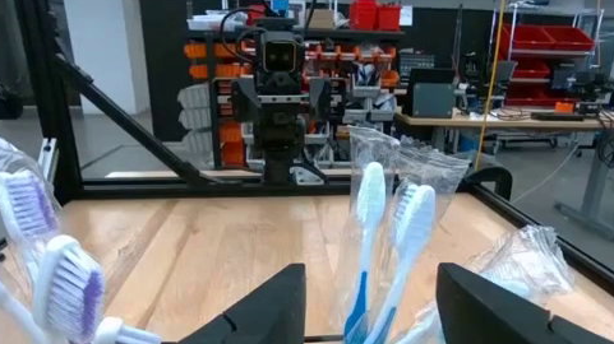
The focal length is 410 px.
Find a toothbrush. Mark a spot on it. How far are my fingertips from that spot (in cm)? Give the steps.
Where the fingertips would meet: pixel (371, 277), depth ≈ 10.9 cm
Toothbrush: pixel (69, 288), depth ≈ 11.2 cm
Ahead = object depth − fingertip depth = 11.2 − 10.9 = 0.3 cm
Right of the fingertips ≈ -8.2 cm
Down from the fingertips ≈ 0.4 cm
Total distance = √(ahead² + right² + down²) = √(0.3² + (-8.2)² + 0.4²) = 8.2 cm
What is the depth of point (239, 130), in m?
2.642
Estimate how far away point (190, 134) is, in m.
2.776
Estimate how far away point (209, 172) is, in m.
0.853
